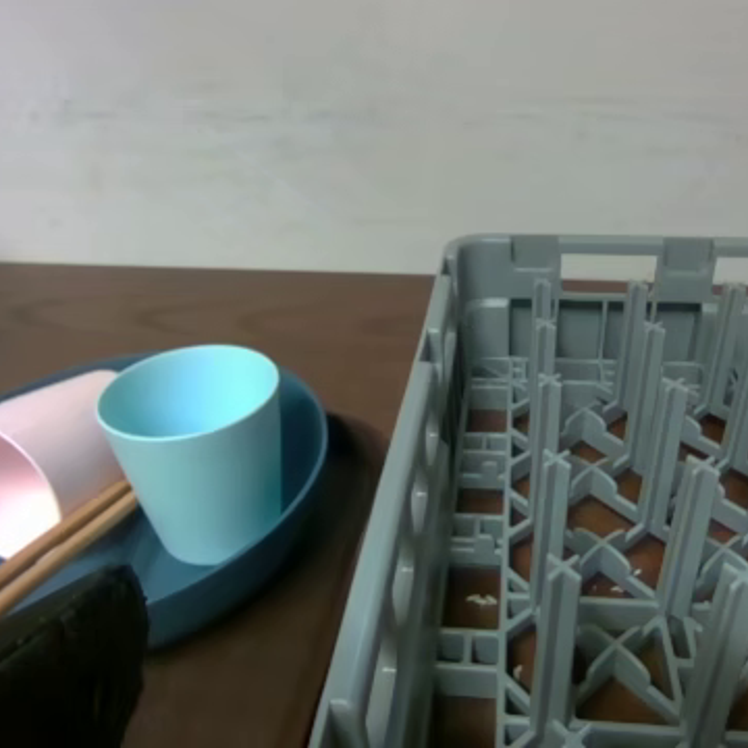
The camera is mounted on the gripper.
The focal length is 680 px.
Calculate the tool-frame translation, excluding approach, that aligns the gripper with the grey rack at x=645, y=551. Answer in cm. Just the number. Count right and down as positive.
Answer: [+8.8, +14.0]
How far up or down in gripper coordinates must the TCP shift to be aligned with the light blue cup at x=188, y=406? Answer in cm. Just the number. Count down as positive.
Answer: +7.5
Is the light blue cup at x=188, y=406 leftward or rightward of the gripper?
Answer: left
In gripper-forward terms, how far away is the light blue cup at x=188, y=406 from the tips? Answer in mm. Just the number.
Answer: 208
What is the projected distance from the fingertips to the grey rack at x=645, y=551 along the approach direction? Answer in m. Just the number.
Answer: 0.185
